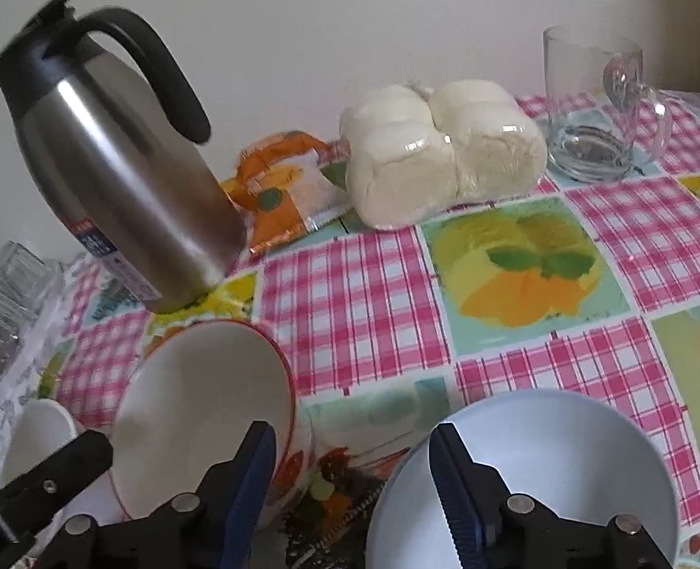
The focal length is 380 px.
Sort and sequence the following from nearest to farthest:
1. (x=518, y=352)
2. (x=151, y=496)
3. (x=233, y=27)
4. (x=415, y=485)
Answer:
1. (x=415, y=485)
2. (x=151, y=496)
3. (x=518, y=352)
4. (x=233, y=27)

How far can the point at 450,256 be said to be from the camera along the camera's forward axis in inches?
9.63

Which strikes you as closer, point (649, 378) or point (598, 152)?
point (649, 378)

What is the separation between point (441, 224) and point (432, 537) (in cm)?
20.5

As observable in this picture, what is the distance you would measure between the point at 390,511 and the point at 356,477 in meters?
0.066

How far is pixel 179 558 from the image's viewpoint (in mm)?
53

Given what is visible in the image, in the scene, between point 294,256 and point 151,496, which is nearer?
point 151,496

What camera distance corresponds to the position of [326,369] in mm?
220

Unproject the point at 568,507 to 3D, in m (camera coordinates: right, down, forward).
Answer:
(0.094, 0.091, 0.121)

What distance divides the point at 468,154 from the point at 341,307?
13.2cm

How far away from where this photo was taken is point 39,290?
410 millimetres

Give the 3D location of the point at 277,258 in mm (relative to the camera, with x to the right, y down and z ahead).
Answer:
(-57, -21, 299)

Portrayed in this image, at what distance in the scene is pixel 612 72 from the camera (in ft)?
0.603

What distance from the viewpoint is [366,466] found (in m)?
0.177

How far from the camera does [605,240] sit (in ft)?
0.704

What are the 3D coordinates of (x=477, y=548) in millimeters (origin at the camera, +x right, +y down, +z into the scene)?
(26, 51, 58)

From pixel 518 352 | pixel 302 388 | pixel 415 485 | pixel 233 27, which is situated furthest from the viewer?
pixel 233 27

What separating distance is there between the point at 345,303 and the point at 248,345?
82 millimetres

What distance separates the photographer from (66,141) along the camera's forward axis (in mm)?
193

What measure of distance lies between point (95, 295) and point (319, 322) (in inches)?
12.24

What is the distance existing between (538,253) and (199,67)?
0.377m

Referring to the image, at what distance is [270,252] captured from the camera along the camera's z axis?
12.16 inches

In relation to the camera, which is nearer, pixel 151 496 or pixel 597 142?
pixel 151 496
